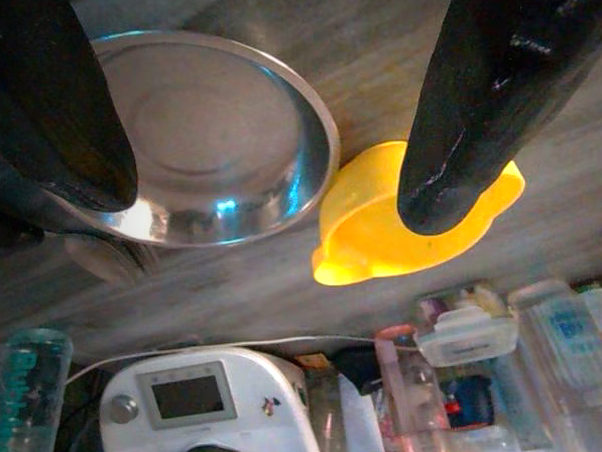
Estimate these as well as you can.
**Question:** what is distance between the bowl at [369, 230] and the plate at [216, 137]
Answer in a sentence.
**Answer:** As the crow flies, the bowl at [369, 230] to the plate at [216, 137] is 12.5 cm.

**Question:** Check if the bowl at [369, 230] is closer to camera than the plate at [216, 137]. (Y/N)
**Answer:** N

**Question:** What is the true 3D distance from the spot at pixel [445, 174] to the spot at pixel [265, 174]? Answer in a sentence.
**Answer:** A string stretched from the spot at pixel [445, 174] to the spot at pixel [265, 174] would measure 19.2 cm.

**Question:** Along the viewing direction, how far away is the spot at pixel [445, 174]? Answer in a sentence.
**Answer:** Seen from the camera, the spot at pixel [445, 174] lies at a depth of 7.4 cm.

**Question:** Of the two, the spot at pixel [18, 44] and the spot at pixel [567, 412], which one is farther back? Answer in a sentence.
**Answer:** Of the spot at pixel [18, 44] and the spot at pixel [567, 412], the camera is farther from the spot at pixel [567, 412].

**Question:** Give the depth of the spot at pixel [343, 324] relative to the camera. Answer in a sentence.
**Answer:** The spot at pixel [343, 324] is at a depth of 54.2 cm.

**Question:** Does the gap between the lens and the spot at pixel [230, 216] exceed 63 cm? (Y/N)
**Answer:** N

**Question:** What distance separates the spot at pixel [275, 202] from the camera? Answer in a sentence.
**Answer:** The scene depth at the spot at pixel [275, 202] is 26.5 cm.

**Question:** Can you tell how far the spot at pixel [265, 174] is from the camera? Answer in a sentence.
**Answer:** The picture puts the spot at pixel [265, 174] at a depth of 25.8 cm.

